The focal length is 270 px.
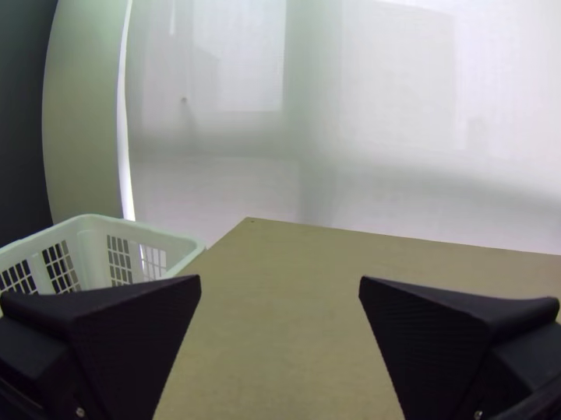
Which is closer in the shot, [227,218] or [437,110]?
[437,110]

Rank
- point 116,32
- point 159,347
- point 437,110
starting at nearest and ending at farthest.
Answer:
point 159,347
point 437,110
point 116,32

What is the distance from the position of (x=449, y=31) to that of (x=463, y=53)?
0.059 meters

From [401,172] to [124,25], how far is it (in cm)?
87.6

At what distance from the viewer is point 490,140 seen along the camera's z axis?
0.462 metres

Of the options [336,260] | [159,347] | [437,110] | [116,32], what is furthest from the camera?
[116,32]

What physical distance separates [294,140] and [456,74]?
41.1 centimetres

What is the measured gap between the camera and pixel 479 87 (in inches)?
17.16

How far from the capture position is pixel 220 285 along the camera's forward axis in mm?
348

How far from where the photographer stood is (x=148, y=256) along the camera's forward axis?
53.7 centimetres

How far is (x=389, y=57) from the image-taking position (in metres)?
0.478

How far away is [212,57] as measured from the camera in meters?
0.561

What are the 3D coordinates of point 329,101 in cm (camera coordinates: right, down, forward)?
(10.6, -23.3, 53.7)

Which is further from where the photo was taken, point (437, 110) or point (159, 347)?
point (437, 110)

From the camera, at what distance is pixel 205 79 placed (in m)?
0.580

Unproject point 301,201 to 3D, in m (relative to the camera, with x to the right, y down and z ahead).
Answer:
(0.049, -0.019, 0.615)

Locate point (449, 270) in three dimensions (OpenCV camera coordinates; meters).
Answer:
(0.291, 0.103, 0.389)

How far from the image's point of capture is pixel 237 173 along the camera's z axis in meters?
0.630

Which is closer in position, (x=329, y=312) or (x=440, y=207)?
(x=329, y=312)

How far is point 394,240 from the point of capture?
507 mm

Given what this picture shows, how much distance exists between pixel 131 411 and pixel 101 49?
0.951 m

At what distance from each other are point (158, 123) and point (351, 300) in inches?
24.78

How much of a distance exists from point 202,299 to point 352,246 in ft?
0.940
